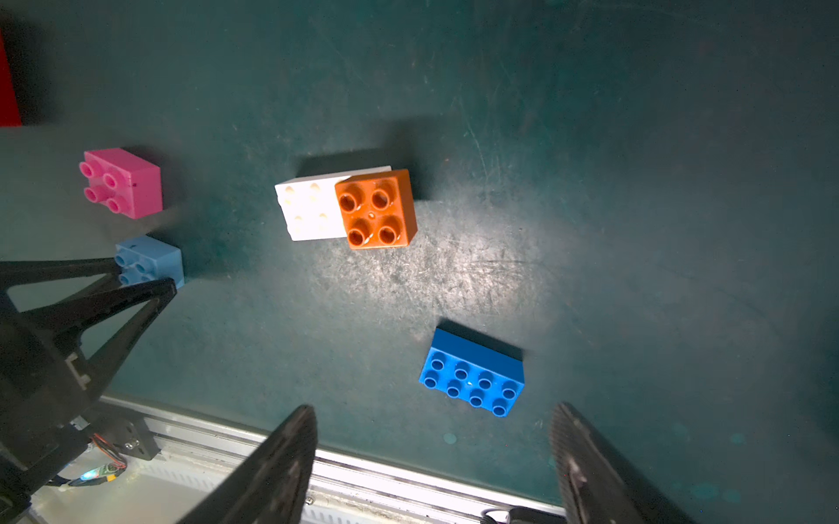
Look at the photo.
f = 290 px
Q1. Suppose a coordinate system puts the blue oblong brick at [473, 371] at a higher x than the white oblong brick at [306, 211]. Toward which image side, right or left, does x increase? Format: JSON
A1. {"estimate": "right"}

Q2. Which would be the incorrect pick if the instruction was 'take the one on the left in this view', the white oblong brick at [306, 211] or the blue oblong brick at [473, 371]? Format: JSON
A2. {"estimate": "the blue oblong brick"}

